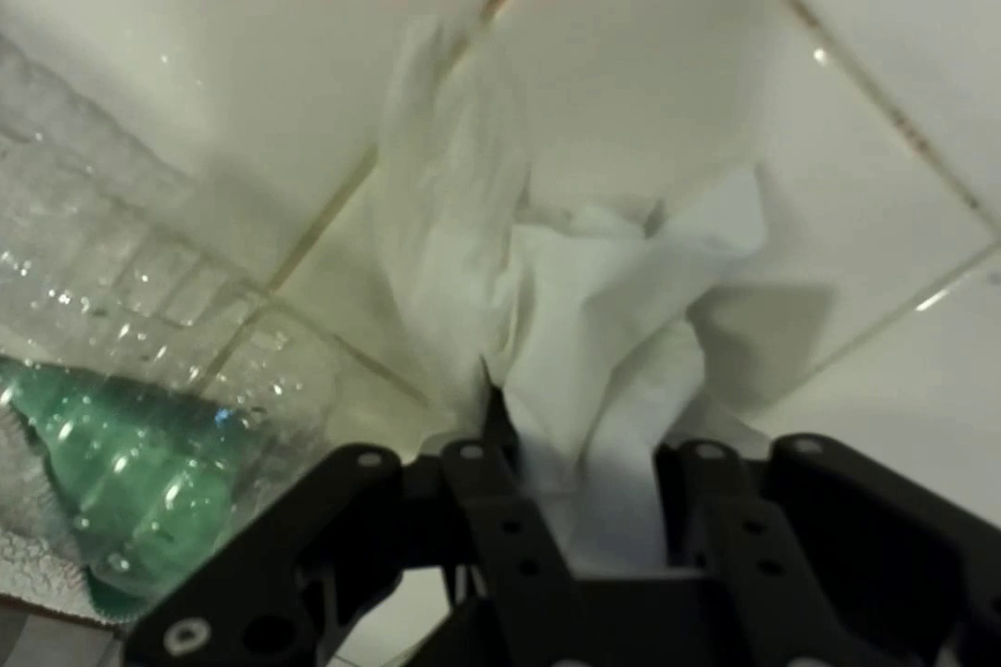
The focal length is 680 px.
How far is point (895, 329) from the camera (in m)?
0.15
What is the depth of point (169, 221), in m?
0.15
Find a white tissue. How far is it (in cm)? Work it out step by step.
Pixel: (545, 297)
Edges: (378, 250), (702, 352)
Span in the image = sqrt((702 - 378)^2 + (352 - 250)^2) = 340 px
Actual span ≈ 7.2 cm
Distance = focal length * actual span / span in the image = 680 * 7.2 / 340 = 14.4 cm
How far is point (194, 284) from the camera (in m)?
0.15
